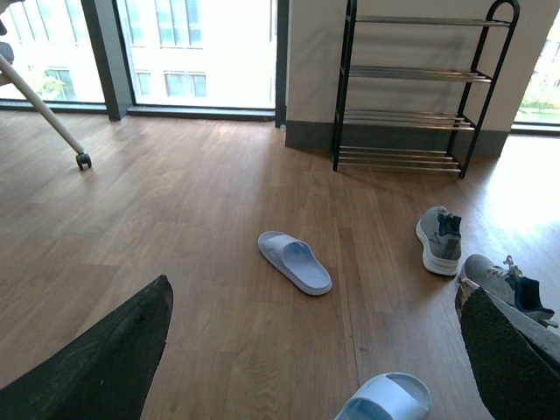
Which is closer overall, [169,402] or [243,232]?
[169,402]

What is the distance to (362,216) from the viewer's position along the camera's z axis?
1056 mm

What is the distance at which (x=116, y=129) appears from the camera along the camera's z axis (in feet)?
5.538

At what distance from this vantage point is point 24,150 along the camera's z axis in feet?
4.727

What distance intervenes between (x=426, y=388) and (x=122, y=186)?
106.4 cm

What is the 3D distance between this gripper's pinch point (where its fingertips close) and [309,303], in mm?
682

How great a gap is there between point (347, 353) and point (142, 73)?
1.890m

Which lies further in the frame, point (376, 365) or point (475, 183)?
point (475, 183)

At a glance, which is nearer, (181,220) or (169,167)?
(181,220)

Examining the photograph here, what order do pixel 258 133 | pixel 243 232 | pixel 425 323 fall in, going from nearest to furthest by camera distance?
pixel 425 323 < pixel 243 232 < pixel 258 133

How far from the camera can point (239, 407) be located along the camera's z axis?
0.572 m

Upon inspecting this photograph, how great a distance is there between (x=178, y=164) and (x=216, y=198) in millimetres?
317

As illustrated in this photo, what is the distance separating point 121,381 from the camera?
2.95 inches

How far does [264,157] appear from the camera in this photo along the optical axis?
1423mm

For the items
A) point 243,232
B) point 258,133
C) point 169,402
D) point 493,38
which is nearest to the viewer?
point 169,402

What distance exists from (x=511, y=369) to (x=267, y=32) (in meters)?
2.010

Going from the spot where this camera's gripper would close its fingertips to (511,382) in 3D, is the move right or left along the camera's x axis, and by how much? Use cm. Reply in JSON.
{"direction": "right", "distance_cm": 4.3}

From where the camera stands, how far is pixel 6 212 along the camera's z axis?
3.399ft

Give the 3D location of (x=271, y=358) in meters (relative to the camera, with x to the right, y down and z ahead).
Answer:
(-0.015, 0.266, 0.646)

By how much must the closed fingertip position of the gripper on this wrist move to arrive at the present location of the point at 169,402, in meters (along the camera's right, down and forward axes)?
(-0.191, 0.287, 0.467)

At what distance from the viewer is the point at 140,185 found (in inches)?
47.13

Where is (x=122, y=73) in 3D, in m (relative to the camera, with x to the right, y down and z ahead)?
(-0.853, -0.771, 1.883)

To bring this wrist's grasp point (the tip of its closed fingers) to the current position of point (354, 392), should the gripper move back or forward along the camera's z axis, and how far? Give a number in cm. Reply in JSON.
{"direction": "forward", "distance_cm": 48.8}

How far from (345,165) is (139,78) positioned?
1.333m

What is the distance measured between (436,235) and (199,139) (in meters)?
1.125

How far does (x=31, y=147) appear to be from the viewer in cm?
147.0

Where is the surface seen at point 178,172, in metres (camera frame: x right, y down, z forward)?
(-0.377, -0.156, 1.291)
